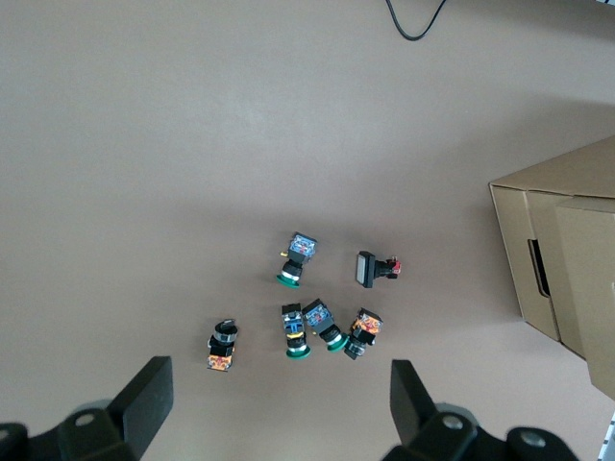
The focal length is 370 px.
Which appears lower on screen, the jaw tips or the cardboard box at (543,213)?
In the shot, the jaw tips appear lower than the cardboard box at (543,213).
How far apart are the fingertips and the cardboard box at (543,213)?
My estimate: 0.44 metres.
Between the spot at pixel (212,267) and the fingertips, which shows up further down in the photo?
In the photo, the fingertips appear further down.
